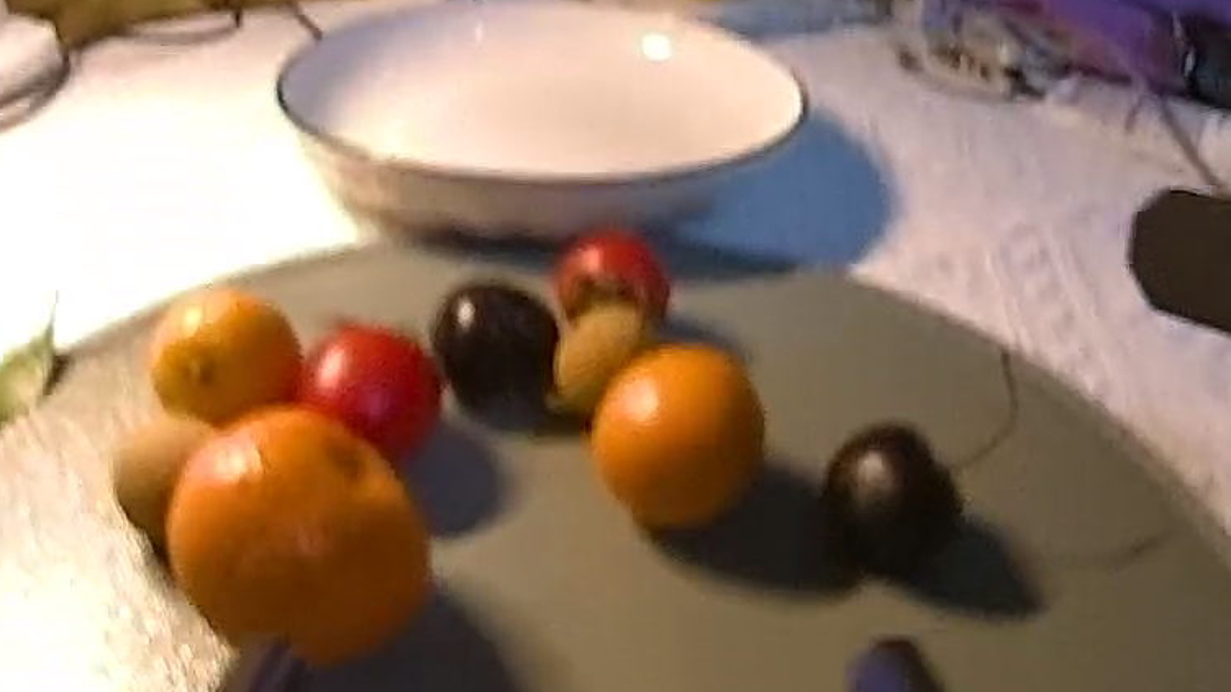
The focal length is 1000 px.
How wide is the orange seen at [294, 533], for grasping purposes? 4.3 cm
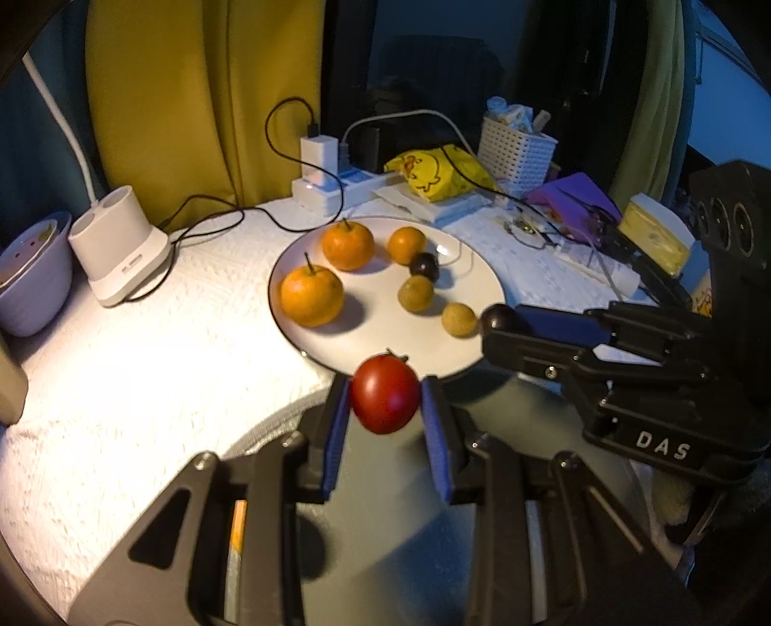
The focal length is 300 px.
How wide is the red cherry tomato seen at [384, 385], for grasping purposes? 2.9 cm
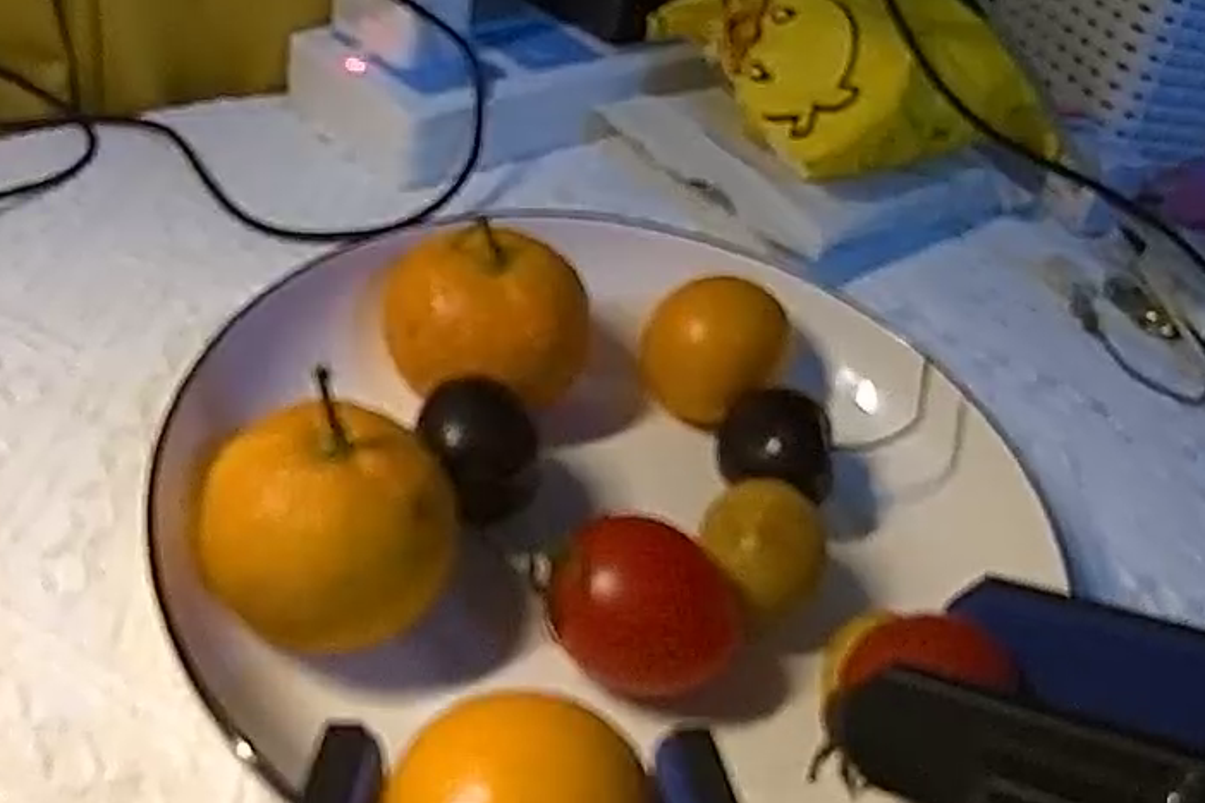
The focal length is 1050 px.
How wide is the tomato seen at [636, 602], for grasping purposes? 3.3 cm
